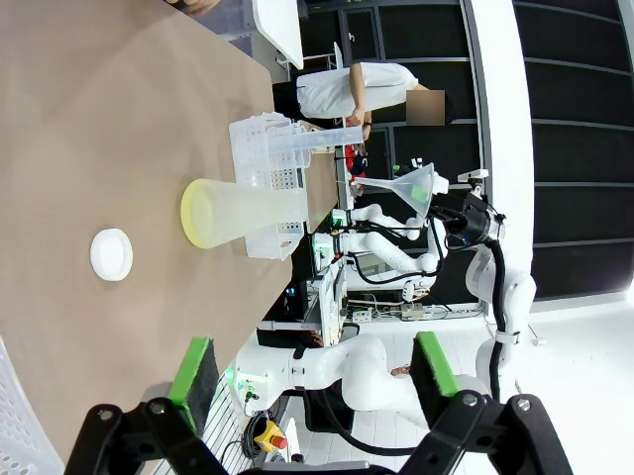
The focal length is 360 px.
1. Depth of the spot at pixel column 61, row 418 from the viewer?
That's 23 cm.
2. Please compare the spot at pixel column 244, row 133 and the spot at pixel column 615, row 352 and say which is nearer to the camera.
The spot at pixel column 244, row 133 is nearer the lens.
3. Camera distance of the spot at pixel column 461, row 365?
Somewhere near 389 cm.
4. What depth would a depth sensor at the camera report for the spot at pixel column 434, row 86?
Estimated at 404 cm.
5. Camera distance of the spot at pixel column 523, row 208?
I'd estimate 415 cm.
